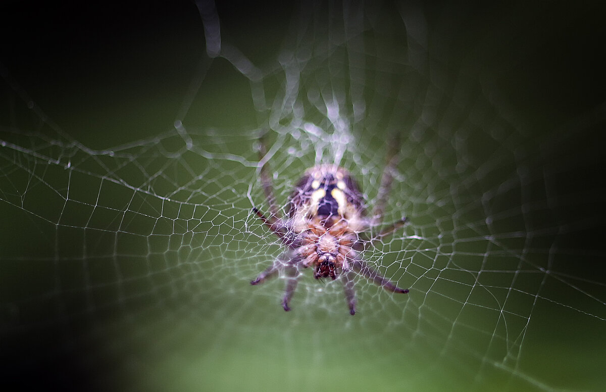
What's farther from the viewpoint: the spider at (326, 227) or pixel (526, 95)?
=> The more distant is pixel (526, 95).
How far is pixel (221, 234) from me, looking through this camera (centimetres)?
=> About 4.9 centimetres from the camera.
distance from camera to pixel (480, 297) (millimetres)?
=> Somewhere near 66 millimetres.
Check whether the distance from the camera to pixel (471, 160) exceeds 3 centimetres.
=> Yes
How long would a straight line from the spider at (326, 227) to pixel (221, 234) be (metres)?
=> I get 0.011 metres.
